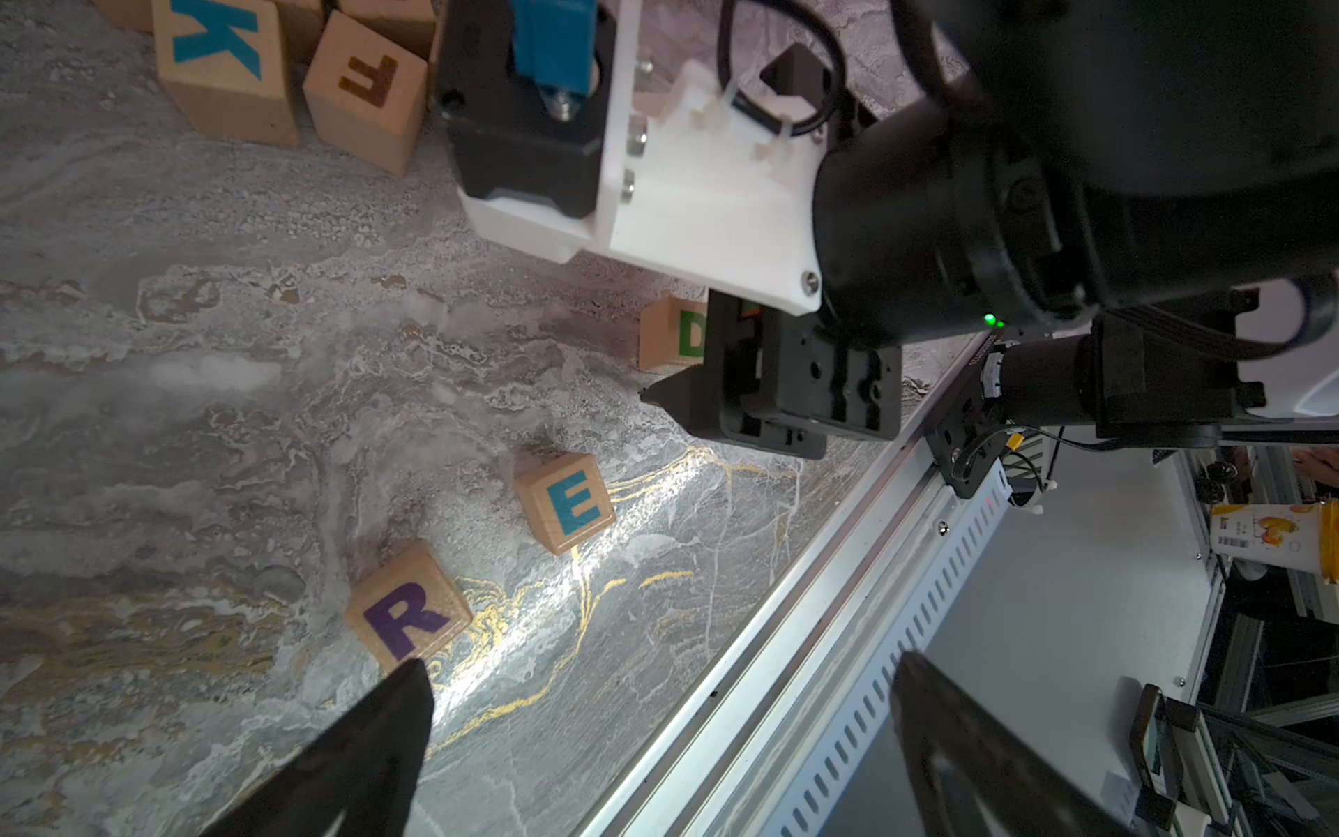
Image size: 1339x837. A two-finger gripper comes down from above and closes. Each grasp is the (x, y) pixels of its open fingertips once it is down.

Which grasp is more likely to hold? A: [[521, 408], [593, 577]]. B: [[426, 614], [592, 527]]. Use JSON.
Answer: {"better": "A", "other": "finger_hits_object"}

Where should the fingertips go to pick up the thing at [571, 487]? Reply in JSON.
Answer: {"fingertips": [[501, 526], [608, 468]]}

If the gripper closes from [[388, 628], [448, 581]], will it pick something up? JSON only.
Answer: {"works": false, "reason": "too_narrow"}

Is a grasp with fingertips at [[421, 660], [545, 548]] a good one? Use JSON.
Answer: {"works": false, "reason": "slips"}

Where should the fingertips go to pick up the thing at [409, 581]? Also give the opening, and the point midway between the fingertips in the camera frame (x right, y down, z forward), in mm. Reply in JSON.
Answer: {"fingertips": [[340, 648], [475, 550]], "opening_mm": 53, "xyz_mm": [-96, 66, 179]}

